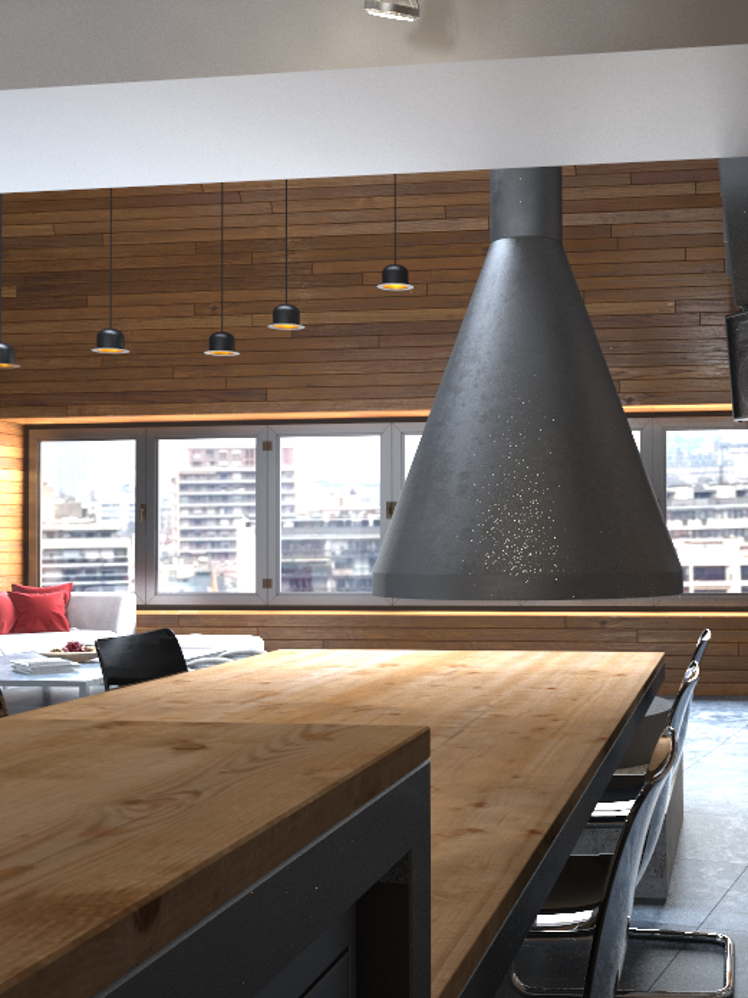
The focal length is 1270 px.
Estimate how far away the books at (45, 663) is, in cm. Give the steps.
Edge pixels: (12, 665), (76, 663)
Real size: about 30.8 cm
Size in pixels = sqrt((76 - 12)^2 + (665 - 663)^2) = 64 px
Depth = focal length * real size / size in pixels = 1270 * 30.8 / 64 = 611.2 cm
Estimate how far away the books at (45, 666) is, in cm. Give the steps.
Edge pixels: (12, 668), (79, 665)
Real size: about 32.4 cm
Size in pixels = sqrt((79 - 12)^2 + (668 - 665)^2) = 67 px
Depth = focal length * real size / size in pixels = 1270 * 32.4 / 67 = 614.1 cm
